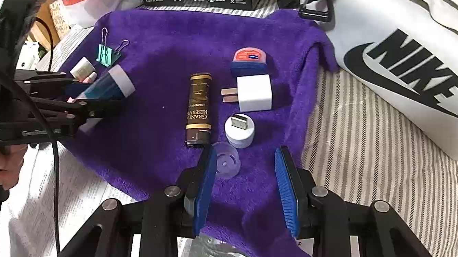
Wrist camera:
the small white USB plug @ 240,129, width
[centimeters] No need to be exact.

2 centimeters

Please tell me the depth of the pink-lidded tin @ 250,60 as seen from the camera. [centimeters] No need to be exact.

20 centimeters

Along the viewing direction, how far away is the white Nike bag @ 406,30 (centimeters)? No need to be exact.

12 centimeters

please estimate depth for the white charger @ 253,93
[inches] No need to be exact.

7 inches

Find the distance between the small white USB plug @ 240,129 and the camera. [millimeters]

161 millimeters

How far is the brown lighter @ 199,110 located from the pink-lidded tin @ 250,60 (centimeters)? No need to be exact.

7 centimeters

